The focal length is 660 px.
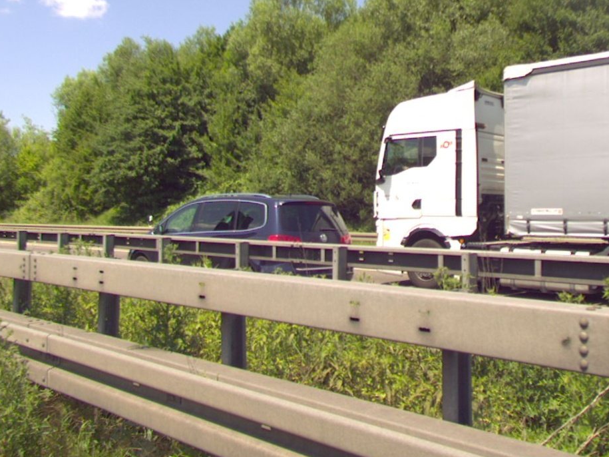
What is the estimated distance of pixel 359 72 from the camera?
3042 centimetres

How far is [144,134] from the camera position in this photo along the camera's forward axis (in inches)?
1704

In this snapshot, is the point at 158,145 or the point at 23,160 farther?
the point at 23,160

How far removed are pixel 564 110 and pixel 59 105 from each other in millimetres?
63962

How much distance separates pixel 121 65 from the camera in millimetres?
58088

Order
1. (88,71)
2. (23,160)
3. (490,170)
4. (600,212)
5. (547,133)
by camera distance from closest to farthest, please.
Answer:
(547,133), (490,170), (600,212), (23,160), (88,71)

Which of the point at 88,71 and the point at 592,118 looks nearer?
the point at 592,118

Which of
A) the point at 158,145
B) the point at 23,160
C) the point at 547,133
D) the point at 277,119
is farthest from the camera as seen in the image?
the point at 23,160

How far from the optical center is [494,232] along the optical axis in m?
11.6

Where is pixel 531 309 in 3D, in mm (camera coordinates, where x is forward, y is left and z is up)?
(10061, -3500, -1212)

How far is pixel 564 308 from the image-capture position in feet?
33.5

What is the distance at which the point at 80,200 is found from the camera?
1989 inches

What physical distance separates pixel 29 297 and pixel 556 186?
26.6 feet

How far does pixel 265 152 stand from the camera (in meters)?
34.3

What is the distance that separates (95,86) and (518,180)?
57169mm

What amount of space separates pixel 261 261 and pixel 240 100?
35.9 metres

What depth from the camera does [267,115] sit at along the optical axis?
116ft

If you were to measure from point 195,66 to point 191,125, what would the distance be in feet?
13.1

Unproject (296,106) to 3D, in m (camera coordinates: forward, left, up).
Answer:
(31.12, 0.36, 5.54)

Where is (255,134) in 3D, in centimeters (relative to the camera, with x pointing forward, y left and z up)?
(3950, 282, 544)

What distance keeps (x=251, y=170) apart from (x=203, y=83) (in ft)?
29.9

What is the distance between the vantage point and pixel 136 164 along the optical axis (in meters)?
42.5
